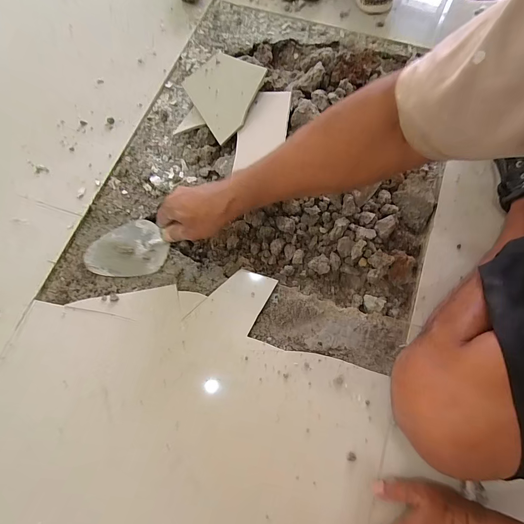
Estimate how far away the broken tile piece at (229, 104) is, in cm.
58.1
